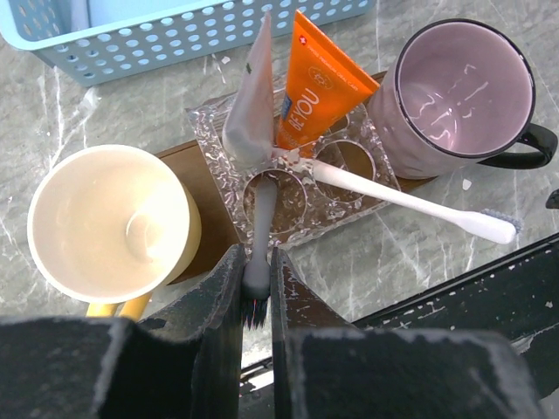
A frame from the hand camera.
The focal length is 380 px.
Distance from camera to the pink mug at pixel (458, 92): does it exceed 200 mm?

Yes

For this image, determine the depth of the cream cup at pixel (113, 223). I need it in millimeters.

Around 258 mm

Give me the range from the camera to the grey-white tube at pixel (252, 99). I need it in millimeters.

Around 156 mm

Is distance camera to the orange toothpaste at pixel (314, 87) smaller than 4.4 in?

No

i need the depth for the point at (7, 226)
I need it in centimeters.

Around 30.7 cm

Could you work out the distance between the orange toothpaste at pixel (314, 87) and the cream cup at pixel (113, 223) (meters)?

Around 0.165 m

